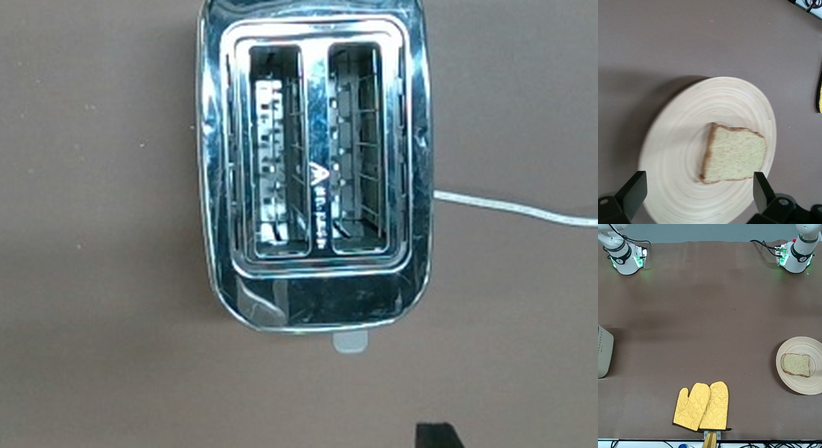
The toaster at (307, 169) sideways from the fingers: how far?
[A] right 1.9 inches [B] left 1.9 inches
Answer: [A] right 1.9 inches
Does pointing the jaws straight at the toaster at (307, 169) require an upward or a downward shift in the gripper camera image?
[A] down [B] up
Answer: [B] up
If we only count the gripper's forward direction, how far is the toaster at (307, 169) from the fingertips?
[A] 7.8 inches [B] 12.5 inches
Answer: [B] 12.5 inches
